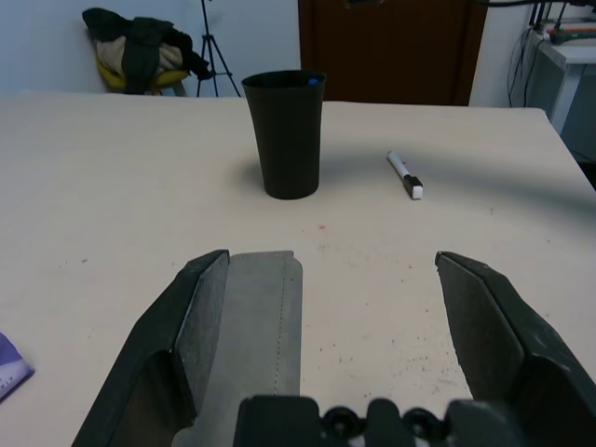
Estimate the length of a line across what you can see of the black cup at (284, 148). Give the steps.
Actual size: about 13.2 cm
Endpoints: (284, 71), (284, 198)
Apparent size = 198 - 71 = 127 px
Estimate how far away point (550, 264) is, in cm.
27.5
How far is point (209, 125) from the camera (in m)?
0.612
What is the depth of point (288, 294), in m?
0.229
